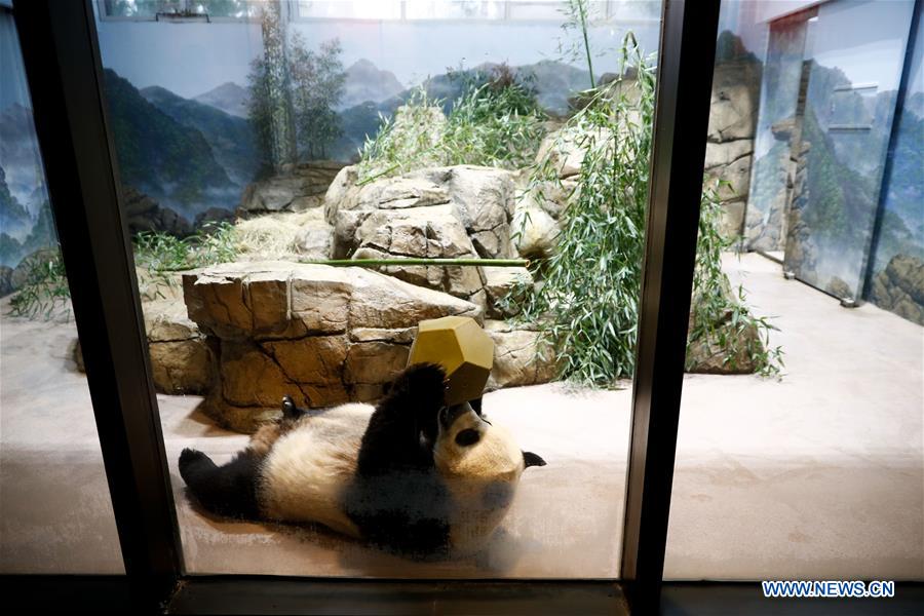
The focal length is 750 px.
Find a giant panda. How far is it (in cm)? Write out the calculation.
Pixel: (374, 468)
Edge pixels: (180, 471), (543, 465)
Span in pixels = √((543 - 180)² + (471 - 465)²) = 363 px
Physical span ≈ 147.0 cm
Depth = focal length × physical span / span in pixels = 750 × 147.0 / 363 = 303.7 cm
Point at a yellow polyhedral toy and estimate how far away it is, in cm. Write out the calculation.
Pixel: (456, 354)
Edge pixels: (429, 319), (483, 391)
Span in pixels = √((483 - 429)² + (391 - 319)²) = 90 px
Physical span ≈ 35.0 cm
Depth = focal length × physical span / span in pixels = 750 × 35.0 / 90 = 291.7 cm
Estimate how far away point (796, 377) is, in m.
3.480
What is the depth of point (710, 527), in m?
3.262
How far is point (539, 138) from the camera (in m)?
2.981
